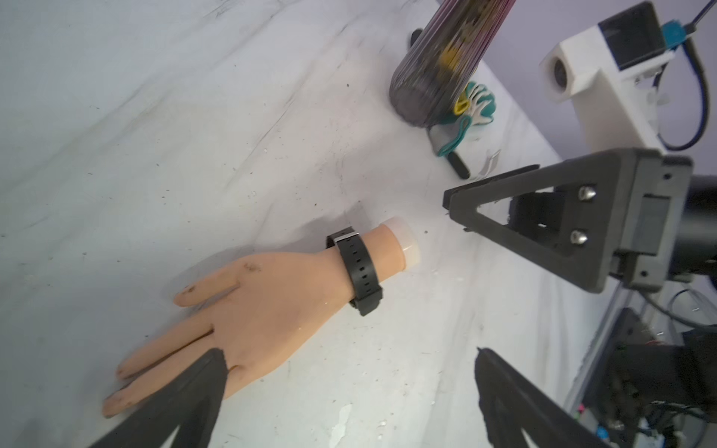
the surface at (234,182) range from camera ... 26.7 cm
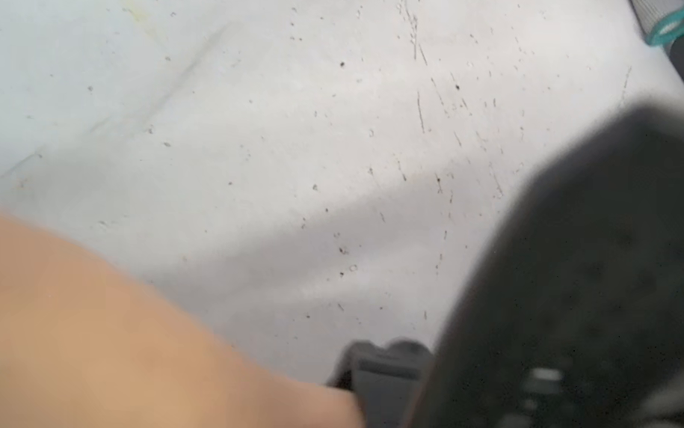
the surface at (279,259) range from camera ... 17.3 cm
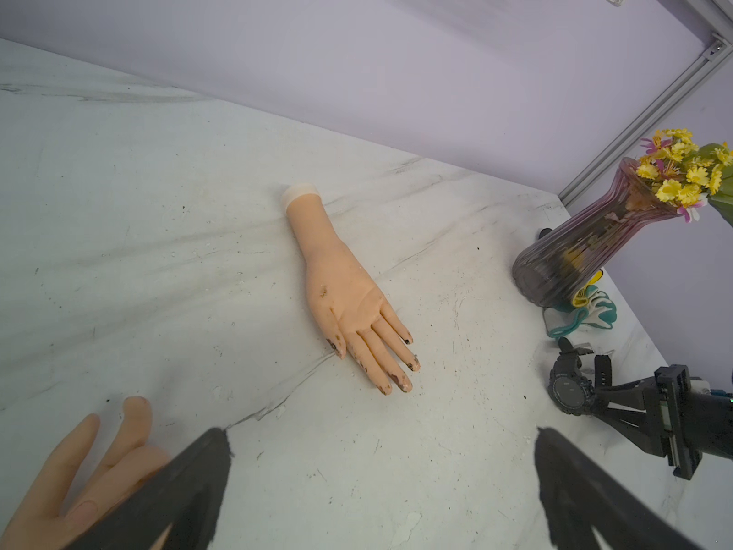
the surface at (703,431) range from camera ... 29.5 cm
